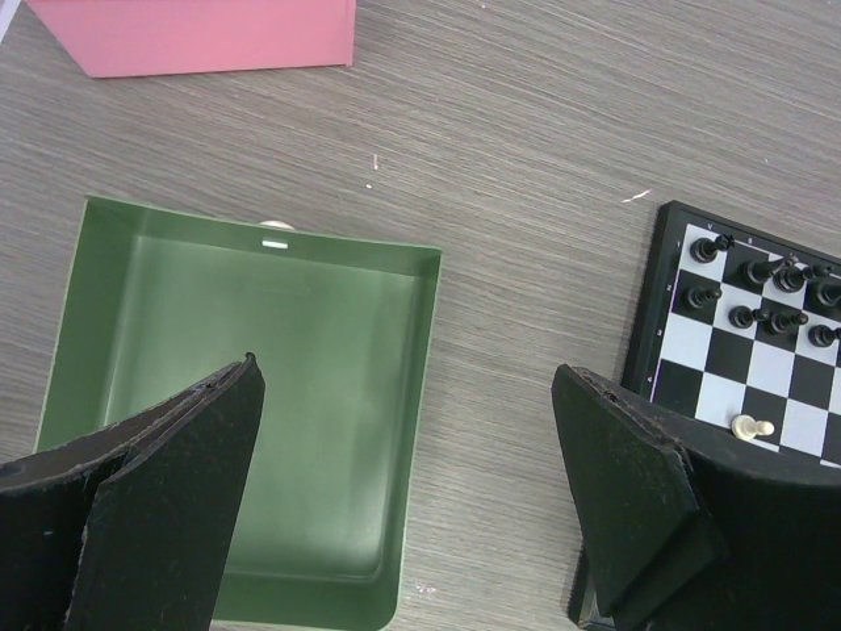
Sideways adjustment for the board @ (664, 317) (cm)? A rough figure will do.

right: 16 centimetres

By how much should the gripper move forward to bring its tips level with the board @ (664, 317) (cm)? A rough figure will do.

around 13 centimetres

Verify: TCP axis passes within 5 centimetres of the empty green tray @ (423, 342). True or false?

false

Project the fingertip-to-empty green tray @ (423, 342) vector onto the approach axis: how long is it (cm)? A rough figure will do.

around 10 centimetres

